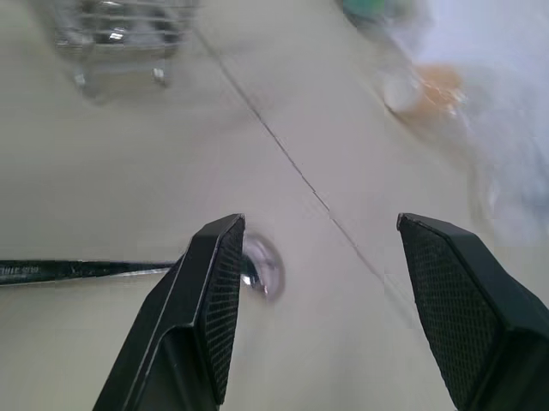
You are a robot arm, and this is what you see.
Q1. Is the gap between the camera and the surface at (452, 344) smaller than 3.2 centimetres?
A1. Nope

Q2. Okay, the surface at (103, 103) versus the surface at (36, 285): which one's closer to the camera?
A2. The surface at (36, 285)

Q3. i need the depth for the surface at (488, 269)
I need it in centimetres. No need to be exact. Say it as you would aloud.
A3. Seven centimetres

